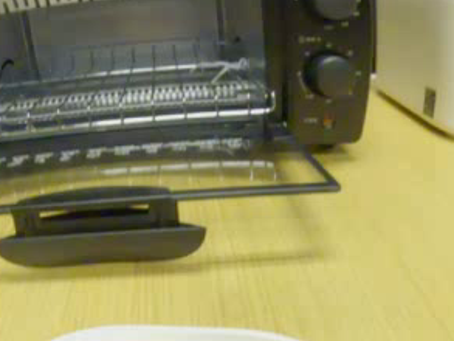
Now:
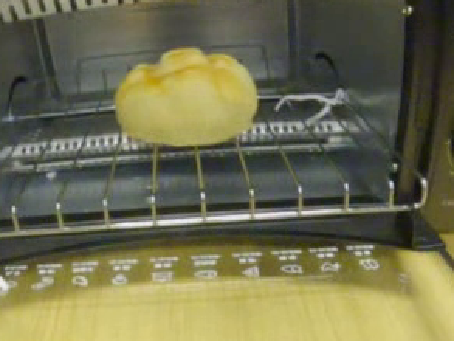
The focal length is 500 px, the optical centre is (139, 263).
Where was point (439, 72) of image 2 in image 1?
[286, 26]
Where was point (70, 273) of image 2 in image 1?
[37, 180]
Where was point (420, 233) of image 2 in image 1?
[290, 144]
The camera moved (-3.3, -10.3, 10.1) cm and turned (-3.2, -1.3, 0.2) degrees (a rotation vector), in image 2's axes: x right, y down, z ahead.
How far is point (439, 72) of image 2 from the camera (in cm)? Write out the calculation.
In image 1: (286, 26)
Lens distortion: too large to triangulate
Depth by eye ≈ 18.5 cm
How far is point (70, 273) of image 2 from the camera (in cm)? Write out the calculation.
In image 1: (37, 180)
Lens distortion: too large to triangulate
Depth by eye ≈ 28.0 cm
